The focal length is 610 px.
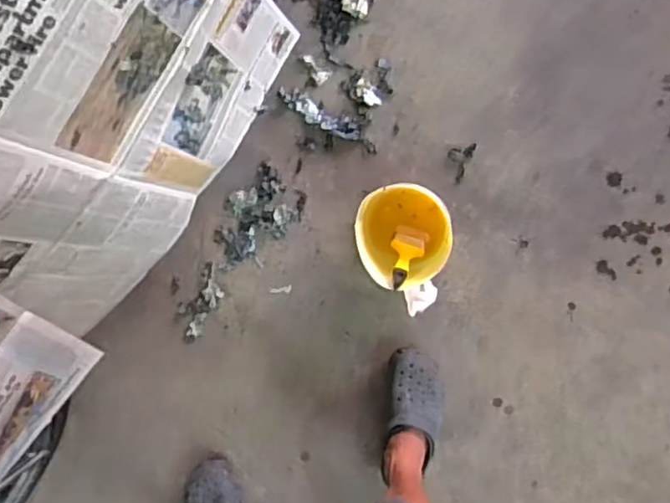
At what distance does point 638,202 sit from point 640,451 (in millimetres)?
484

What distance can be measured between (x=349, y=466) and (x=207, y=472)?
27.2 centimetres

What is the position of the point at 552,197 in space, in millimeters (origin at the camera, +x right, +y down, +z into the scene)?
(403, -99, 1083)

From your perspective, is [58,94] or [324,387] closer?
[58,94]

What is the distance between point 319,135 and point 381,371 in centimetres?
46.3

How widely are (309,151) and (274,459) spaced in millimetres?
602

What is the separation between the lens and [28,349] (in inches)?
34.15

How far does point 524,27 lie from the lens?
105.1cm

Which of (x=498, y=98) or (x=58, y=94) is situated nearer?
(x=58, y=94)

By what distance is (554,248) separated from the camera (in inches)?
42.88

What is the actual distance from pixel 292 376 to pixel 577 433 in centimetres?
55.9

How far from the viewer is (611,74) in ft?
3.44

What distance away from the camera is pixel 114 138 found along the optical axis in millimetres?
736

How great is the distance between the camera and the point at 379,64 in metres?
1.10

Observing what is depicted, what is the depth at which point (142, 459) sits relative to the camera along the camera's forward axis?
4.128 ft

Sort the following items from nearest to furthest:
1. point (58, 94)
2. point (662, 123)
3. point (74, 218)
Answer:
point (58, 94)
point (74, 218)
point (662, 123)

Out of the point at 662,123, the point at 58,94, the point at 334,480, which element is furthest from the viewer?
the point at 334,480

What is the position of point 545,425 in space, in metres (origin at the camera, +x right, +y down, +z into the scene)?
(0.407, 0.333, 1.140)

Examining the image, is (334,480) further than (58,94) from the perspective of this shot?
Yes

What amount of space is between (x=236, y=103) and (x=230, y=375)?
539 mm

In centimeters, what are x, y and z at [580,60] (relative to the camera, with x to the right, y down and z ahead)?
(44.6, -34.6, 105.2)

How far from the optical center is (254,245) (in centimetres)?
117.8

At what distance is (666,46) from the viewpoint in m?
1.03
